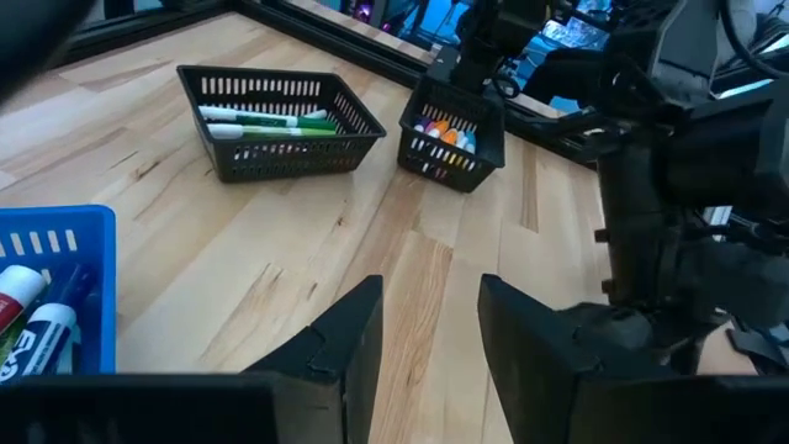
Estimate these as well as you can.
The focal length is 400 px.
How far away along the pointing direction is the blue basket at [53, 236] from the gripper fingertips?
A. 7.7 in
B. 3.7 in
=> B. 3.7 in
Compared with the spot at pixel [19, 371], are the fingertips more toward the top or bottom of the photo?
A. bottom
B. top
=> B. top
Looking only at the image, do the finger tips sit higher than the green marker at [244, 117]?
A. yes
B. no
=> B. no
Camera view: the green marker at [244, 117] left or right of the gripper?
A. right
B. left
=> B. left
